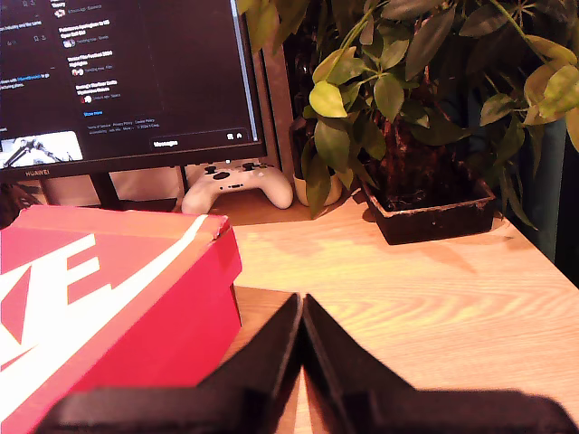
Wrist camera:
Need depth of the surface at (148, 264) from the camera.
Roughly 28.6cm.
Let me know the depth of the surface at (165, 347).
Roughly 25.7cm.
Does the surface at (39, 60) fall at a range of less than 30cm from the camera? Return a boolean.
False
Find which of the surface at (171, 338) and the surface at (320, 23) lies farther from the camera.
The surface at (320, 23).
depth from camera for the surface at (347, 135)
Roughly 43.2cm.
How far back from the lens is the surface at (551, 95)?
Roughly 33.1cm.
